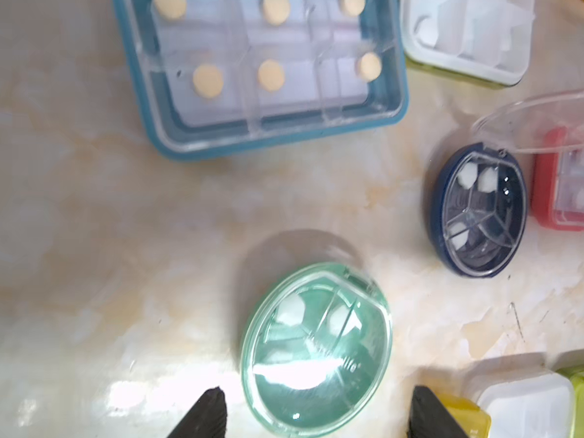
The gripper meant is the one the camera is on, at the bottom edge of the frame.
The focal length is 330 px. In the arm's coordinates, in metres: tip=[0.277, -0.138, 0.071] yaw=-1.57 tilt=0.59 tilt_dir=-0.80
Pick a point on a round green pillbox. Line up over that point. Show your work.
Round green pillbox: pixel (316, 351)
Where the gripper would land: (264, 348)
Error right in the image ≈ 0.026 m
Error up in the image ≈ -0.006 m
Image right, in the arm's axes = (cos(yaw), sin(yaw)) = (cos(-1.57), sin(-1.57)) = (0.001, -1.000)
Image up, in the arm's axes = (-sin(yaw), cos(yaw)) = (1.000, 0.001)
Move = error right × image right + error up × image up = 0.026 × (0.001, -1.000) + (-0.006) × (1.000, 0.001) = (-0.006, -0.026) m
Goal = tip + move = (0.277, -0.138) + (-0.006, -0.026) = (0.271, -0.164) m
Length of the move = √((-0.006)² + (-0.026)²) = 0.027 m
Lined up already (within 0.02 m)? 0.027 ≥ 0.02, so no
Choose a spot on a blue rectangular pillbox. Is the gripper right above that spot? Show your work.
Blue rectangular pillbox: pixel (258, 46)
Where the gripper would land: (264, 348)
Error right in the image ≈ 0.000 m
Error up in the image ≈ 0.114 m
Image right, in the arm's axes = (cos(yaw), sin(yaw)) = (cos(-1.57), sin(-1.57)) = (0.001, -1.000)
Image up, in the arm's axes = (-sin(yaw), cos(yaw)) = (1.000, 0.001)
Move = error right × image right + error up × image up = 0.000 × (0.001, -1.000) + 0.114 × (1.000, 0.001) = (0.114, 0.000) m
Goal = tip + move = (0.277, -0.138) + (0.114, 0.000) = (0.391, -0.138) m
Length of the move = √(0.114² + 0.000²) = 0.114 m
Lined up (within 0.02 m)? 0.114 ≥ 0.02, so no
